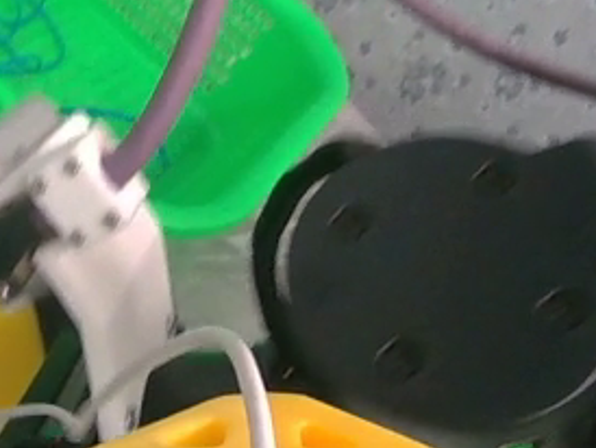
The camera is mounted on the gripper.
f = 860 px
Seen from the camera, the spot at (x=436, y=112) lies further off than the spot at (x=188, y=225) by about sixteen inches.
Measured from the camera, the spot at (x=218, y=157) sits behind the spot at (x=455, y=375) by fifteen inches.
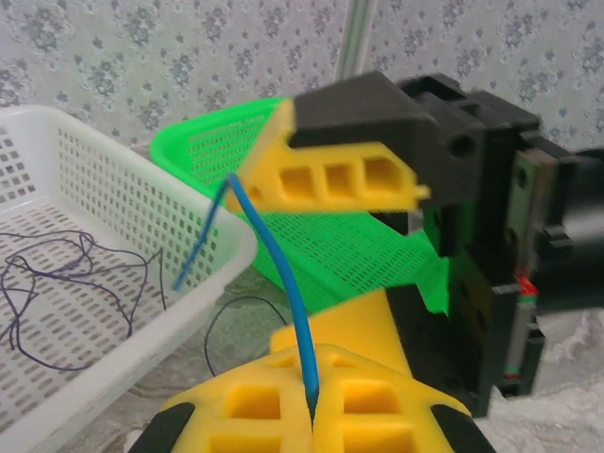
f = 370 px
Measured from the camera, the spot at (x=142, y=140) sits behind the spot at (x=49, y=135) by seven inches.
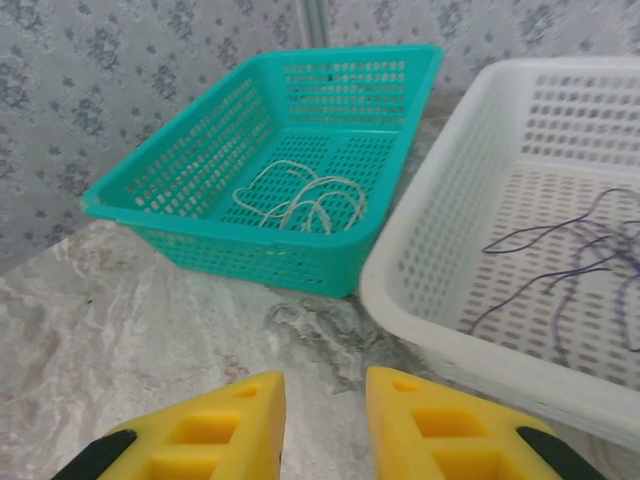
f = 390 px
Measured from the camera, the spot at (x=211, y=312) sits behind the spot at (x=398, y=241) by five inches.
